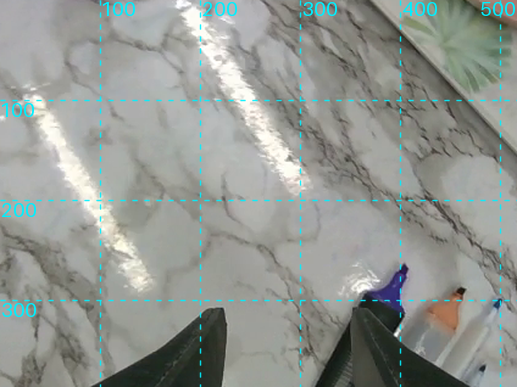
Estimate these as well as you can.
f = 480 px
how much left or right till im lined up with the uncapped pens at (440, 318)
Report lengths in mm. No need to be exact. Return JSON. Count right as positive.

{"right_mm": 87}

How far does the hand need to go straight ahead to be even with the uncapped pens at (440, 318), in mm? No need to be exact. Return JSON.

{"answer_mm": 75}

